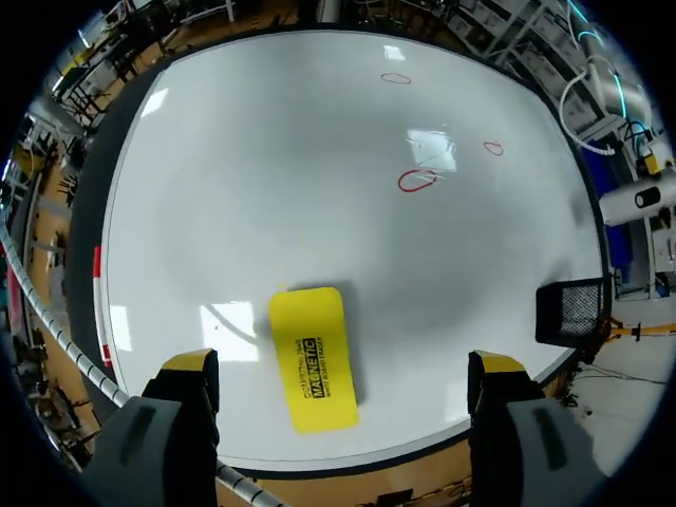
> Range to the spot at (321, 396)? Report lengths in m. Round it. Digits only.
0.13
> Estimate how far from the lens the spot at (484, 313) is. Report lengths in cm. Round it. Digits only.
18
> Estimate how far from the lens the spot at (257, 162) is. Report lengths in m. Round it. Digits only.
0.18
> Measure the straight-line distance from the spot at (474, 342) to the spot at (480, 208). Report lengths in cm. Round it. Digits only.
14
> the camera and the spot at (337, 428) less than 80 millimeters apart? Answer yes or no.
No
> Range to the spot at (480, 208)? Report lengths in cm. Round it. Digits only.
20
